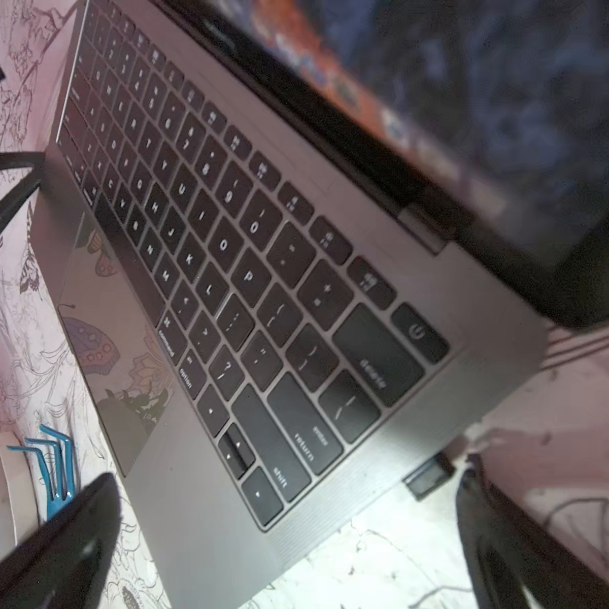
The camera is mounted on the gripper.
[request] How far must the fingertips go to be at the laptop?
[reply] 8.6 centimetres.
